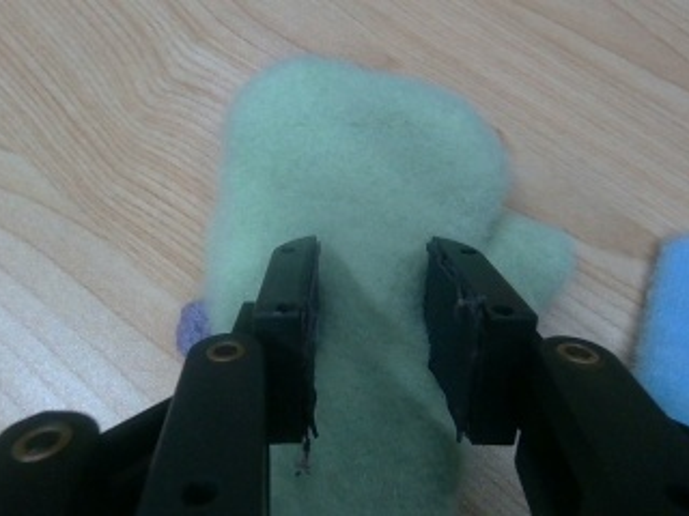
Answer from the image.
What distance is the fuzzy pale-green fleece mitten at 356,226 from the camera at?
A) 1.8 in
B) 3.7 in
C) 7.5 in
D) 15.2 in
B
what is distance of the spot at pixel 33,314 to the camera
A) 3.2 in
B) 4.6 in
B
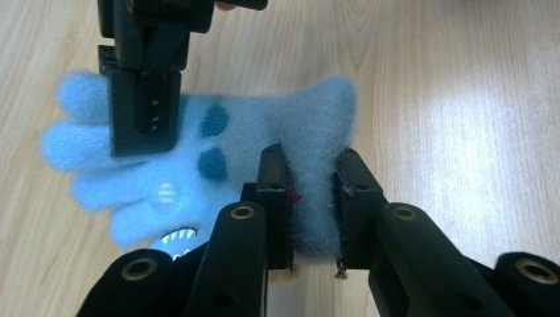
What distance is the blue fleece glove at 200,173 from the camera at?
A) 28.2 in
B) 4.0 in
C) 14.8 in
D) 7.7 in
B
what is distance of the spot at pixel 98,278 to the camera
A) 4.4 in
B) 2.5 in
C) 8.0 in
C
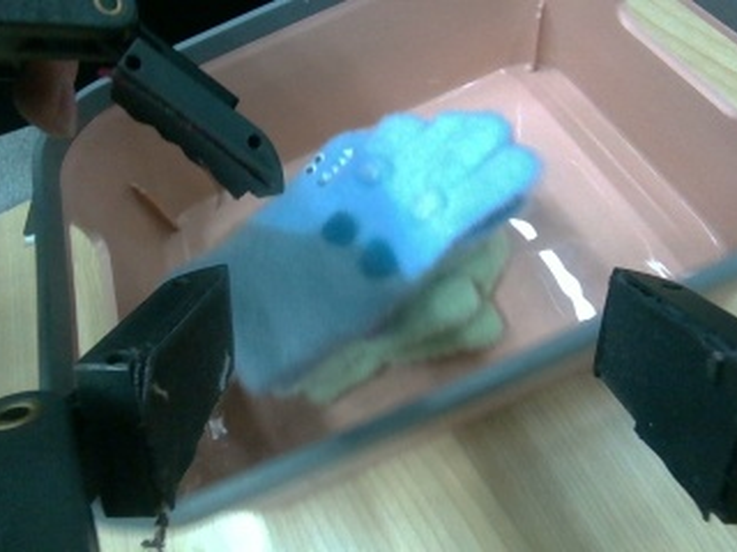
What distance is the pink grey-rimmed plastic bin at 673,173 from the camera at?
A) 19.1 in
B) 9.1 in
B
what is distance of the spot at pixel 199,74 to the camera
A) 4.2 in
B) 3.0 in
A
